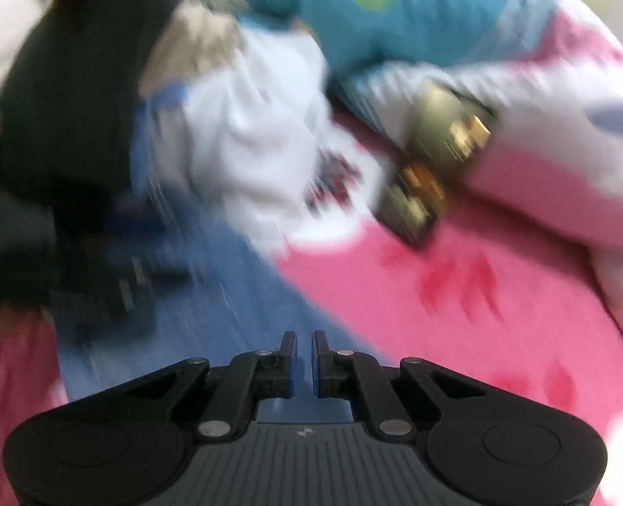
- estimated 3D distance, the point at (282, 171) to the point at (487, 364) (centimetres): 22.3
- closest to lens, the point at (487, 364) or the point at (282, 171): point at (487, 364)
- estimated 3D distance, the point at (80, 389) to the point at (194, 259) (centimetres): 13.5
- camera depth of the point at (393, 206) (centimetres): 27.0
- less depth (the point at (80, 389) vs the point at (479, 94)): point at (80, 389)
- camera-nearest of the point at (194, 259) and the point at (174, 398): point at (174, 398)
